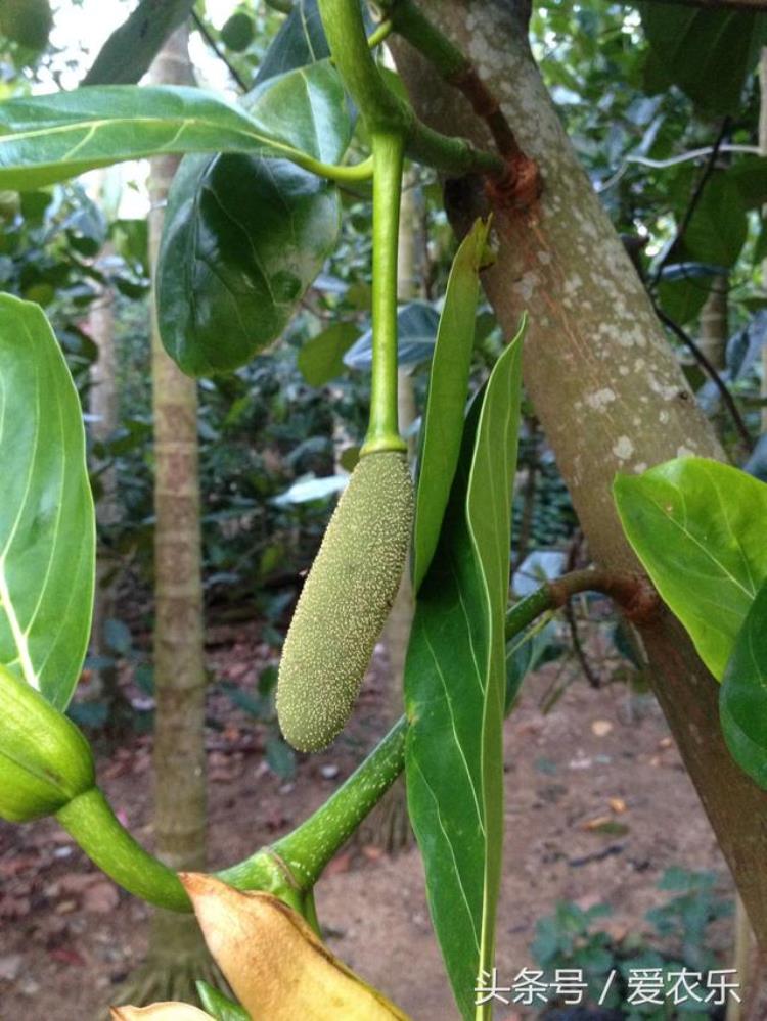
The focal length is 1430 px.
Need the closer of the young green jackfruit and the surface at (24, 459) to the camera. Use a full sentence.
In this photo, of the young green jackfruit and the surface at (24, 459), the one closer to the camera is the young green jackfruit.
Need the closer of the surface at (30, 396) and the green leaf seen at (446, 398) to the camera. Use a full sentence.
In this photo, of the surface at (30, 396) and the green leaf seen at (446, 398), the one closer to the camera is the green leaf seen at (446, 398).
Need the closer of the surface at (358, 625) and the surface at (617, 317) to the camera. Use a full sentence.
In this photo, of the surface at (358, 625) and the surface at (617, 317), the one closer to the camera is the surface at (358, 625).
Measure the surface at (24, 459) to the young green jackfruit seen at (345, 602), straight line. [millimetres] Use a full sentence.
The vector from the surface at (24, 459) to the young green jackfruit seen at (345, 602) has a length of 114 millimetres.
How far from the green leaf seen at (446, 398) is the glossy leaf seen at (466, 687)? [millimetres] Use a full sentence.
The distance from the glossy leaf seen at (466, 687) to the green leaf seen at (446, 398) is 70 millimetres.
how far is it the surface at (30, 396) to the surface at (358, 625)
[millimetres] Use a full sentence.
Going straight from the surface at (30, 396) to the surface at (358, 625) covers 126 millimetres.
